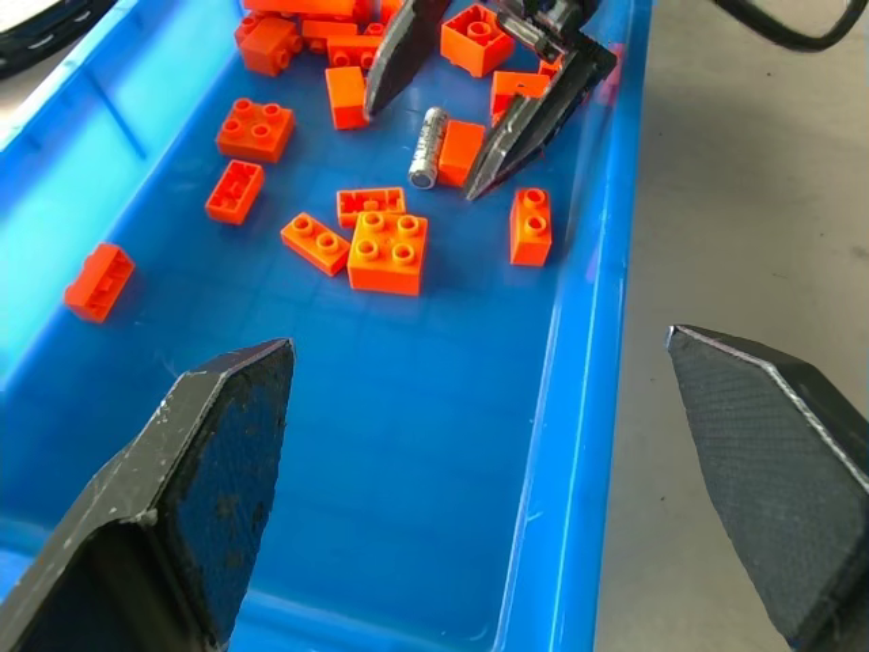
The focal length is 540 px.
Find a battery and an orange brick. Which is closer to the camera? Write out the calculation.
Battery: at (424, 166), depth ≈ 24.9 cm
Orange brick: at (387, 247), depth ≈ 22.3 cm
Depths: 22.3 < 24.9
Closer to the camera: orange brick
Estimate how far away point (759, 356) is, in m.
0.078
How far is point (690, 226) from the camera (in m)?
0.259
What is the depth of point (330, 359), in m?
0.217
